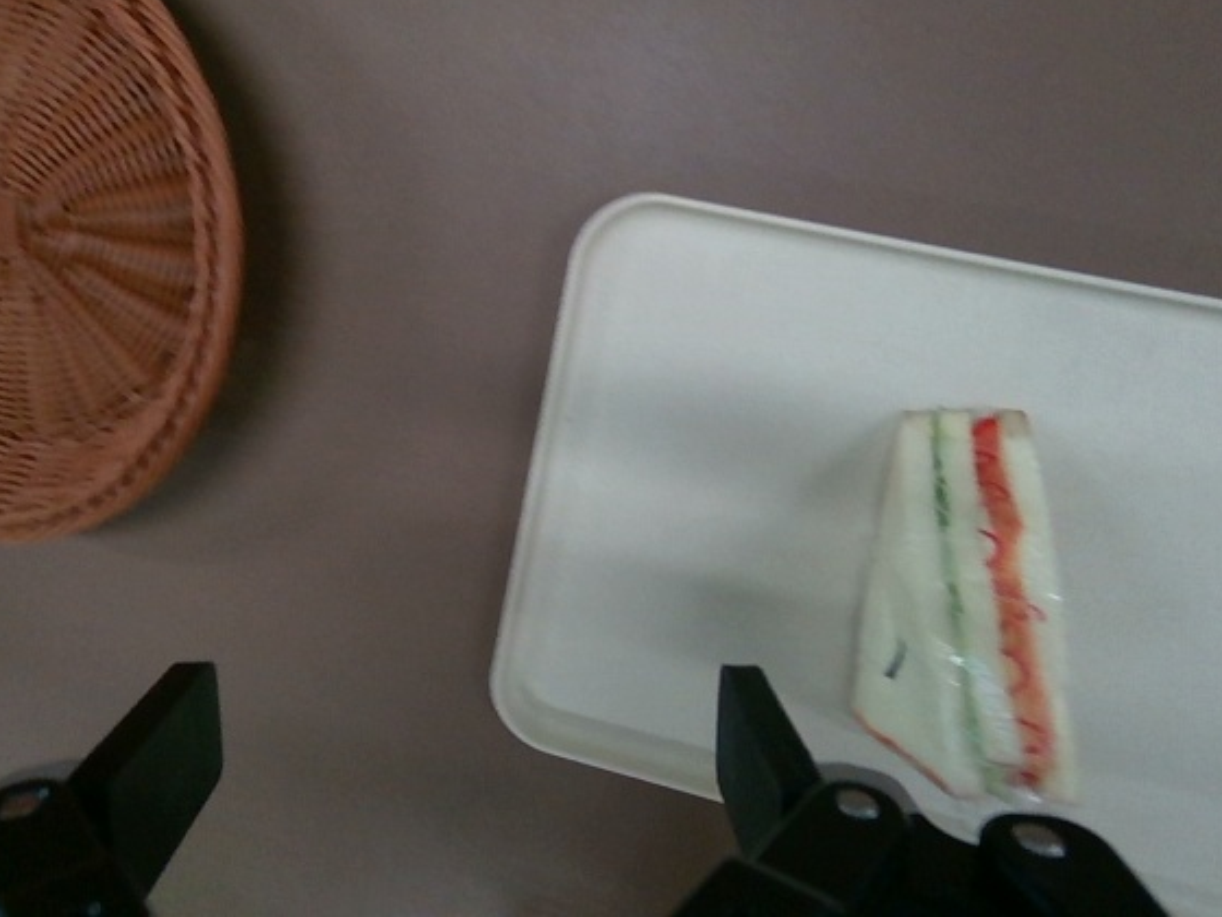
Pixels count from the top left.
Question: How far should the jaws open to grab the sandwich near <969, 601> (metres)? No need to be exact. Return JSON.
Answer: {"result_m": 0.08}

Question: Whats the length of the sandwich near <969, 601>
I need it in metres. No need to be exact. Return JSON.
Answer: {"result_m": 0.15}

